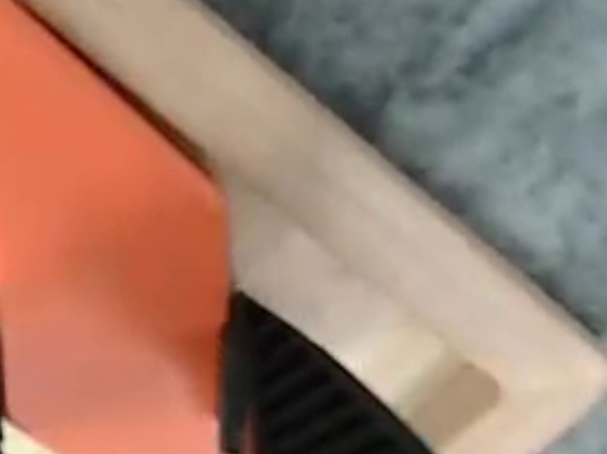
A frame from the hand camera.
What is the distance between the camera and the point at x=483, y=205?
It's about 0.126 m away.
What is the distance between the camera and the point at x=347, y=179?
It's about 0.114 m away.
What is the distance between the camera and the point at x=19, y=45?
It's about 0.101 m away.
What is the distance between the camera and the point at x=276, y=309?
It's about 0.127 m away.
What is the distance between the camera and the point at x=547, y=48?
It's about 0.119 m away.
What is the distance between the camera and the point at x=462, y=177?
It's about 0.124 m away.
